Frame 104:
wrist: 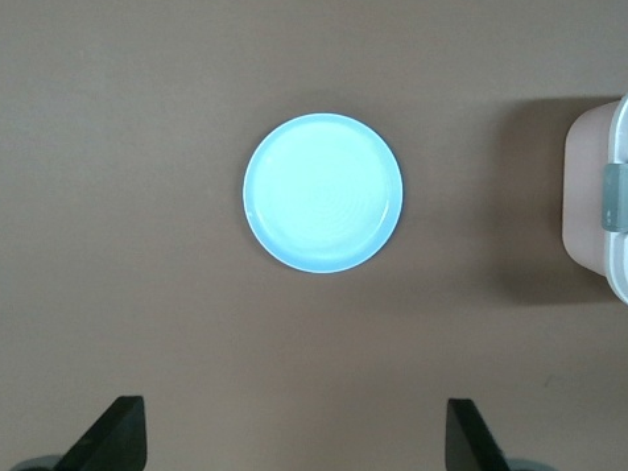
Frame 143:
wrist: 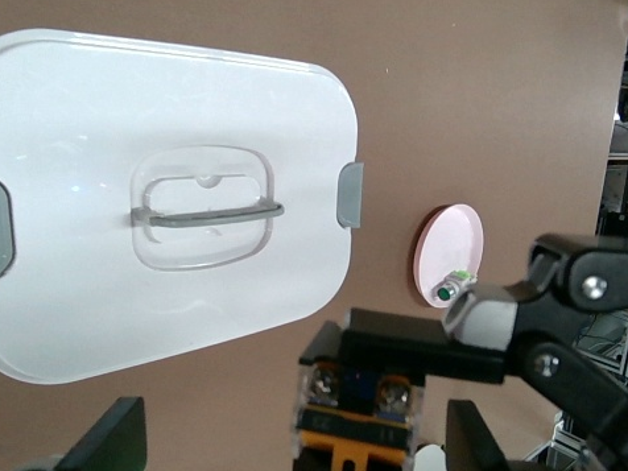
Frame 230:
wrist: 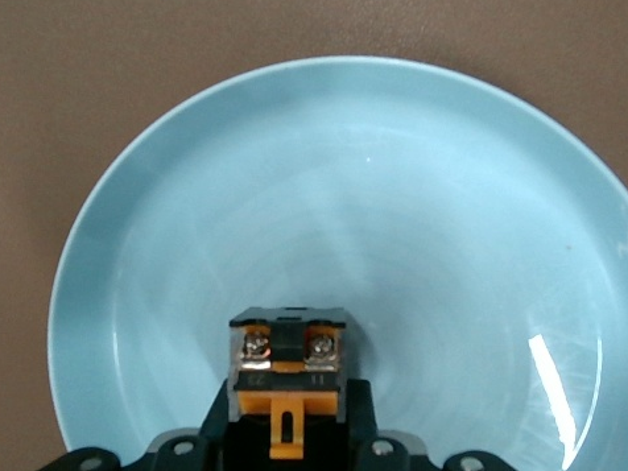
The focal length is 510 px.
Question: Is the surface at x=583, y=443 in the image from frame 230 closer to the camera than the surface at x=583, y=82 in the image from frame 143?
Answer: yes

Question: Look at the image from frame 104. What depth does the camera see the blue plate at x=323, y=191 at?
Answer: 61 cm

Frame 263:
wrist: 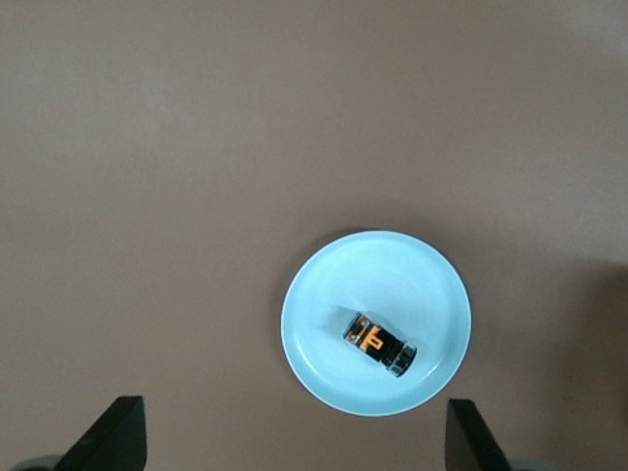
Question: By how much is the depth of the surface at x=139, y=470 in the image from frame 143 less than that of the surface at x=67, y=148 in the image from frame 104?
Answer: 45 cm

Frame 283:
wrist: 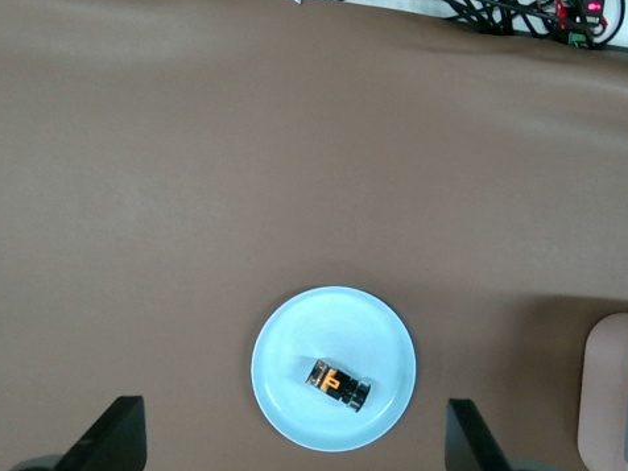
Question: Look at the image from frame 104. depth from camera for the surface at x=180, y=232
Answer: 61 cm

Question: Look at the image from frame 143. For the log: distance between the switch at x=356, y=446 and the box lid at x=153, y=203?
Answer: 27 cm

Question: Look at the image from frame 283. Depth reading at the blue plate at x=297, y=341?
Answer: 59 cm

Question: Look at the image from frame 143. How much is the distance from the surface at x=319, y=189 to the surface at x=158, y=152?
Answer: 16 cm

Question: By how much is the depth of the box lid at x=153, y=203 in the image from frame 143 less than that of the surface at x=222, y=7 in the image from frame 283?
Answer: 23 cm

